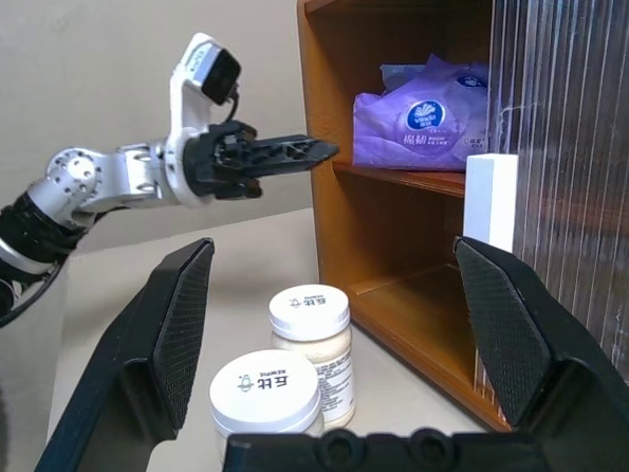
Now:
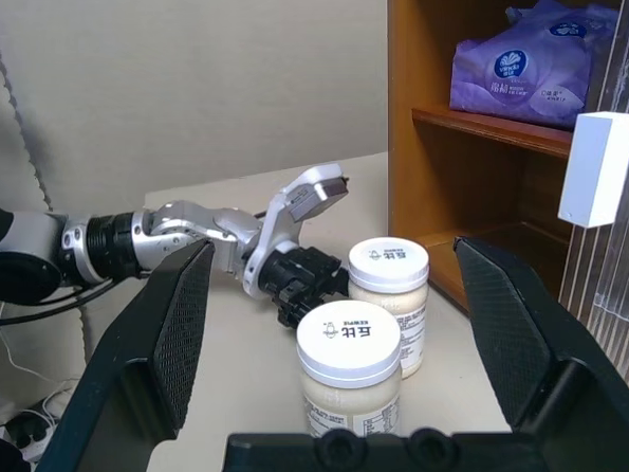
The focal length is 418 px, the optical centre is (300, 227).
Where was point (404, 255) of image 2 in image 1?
[324, 301]
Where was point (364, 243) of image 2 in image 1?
[284, 292]
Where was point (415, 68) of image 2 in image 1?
[332, 122]
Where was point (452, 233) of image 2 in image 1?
[382, 278]
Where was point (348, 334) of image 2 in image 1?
[264, 386]
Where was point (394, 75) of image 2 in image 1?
[313, 129]
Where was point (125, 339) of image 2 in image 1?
on the gripper
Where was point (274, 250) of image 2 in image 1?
hidden
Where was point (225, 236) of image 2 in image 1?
hidden
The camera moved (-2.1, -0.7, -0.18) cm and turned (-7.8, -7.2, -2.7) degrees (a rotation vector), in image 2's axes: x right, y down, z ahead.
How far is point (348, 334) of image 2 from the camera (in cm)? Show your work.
In image 1: (264, 386)
Lens distortion: small
Corrected for the turn = (264, 386) rotated by (7.8, 7.2, 2.7) degrees = (311, 323)
Parallax in x = 311 - 348 = -37 px
Pixels from centre = 311 - 300 = 11 px
Depth = (focal length * move right - pixels from centre * move ahead) / parallax = (418 * (-2.1) - 11 * (-0.18)) / (-37) = (-877.8 - (-1.98)) / (-37) = -875.82 / (-37) = 23.7 cm
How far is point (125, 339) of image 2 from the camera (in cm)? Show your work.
In image 1: it moves with the camera, so can't triangulate
Depth by eye: about 7.1 cm
